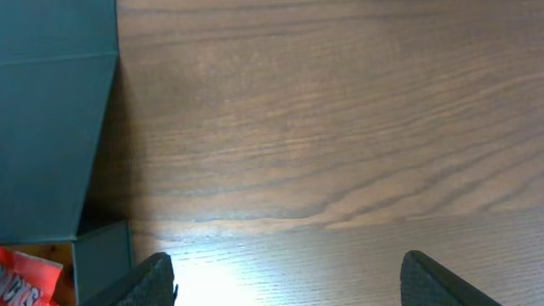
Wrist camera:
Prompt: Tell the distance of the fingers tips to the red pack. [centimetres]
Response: 26.7

